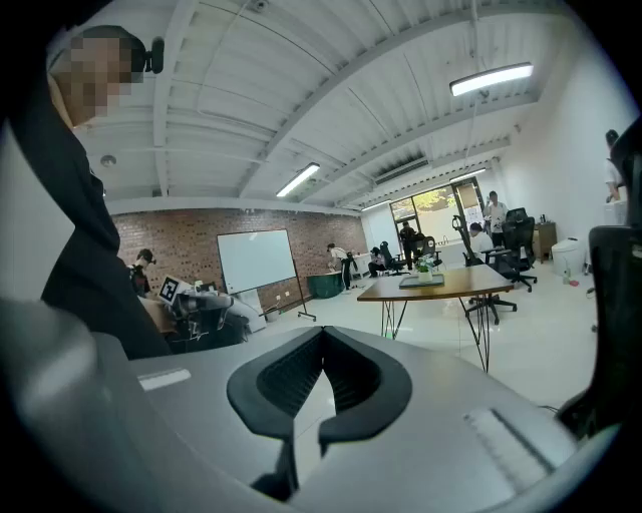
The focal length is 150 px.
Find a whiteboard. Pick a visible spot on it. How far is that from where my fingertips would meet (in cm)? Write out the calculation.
Where the fingertips would meet: pixel (313, 324), depth ~ 10.7 cm
Whiteboard: pixel (255, 259), depth ~ 230.8 cm
Forward = object depth - fingertip depth = 230.8 - 10.7 = 220.1 cm
Right of the fingertips ~ -107.4 cm
Down from the fingertips ~ 4.0 cm
Straight-line distance = sqrt(forward**2 + right**2 + down**2) = sqrt(220.1**2 + (-107.4)**2 + 4.0**2) = 244.9 cm
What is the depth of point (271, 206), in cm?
359.7
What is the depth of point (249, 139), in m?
1.767
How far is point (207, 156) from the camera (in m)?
1.768
